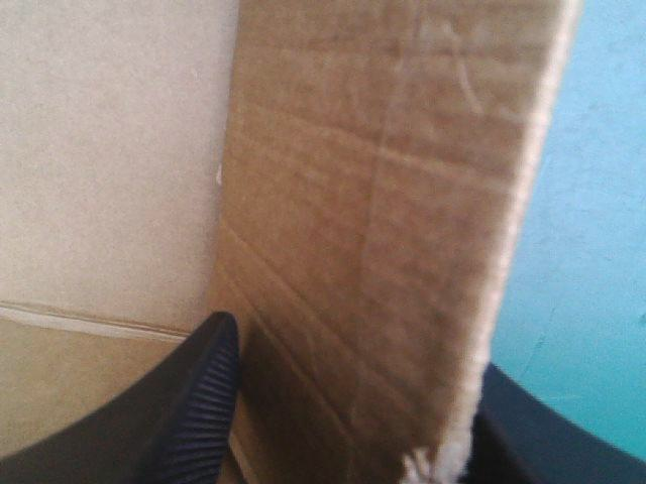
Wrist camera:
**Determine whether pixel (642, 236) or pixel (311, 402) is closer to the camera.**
pixel (311, 402)

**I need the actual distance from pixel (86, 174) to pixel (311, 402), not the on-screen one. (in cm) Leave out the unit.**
10.3

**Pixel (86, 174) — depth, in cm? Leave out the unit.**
15.8

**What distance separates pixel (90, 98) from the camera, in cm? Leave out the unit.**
15.3

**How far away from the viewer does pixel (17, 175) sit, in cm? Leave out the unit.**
15.7

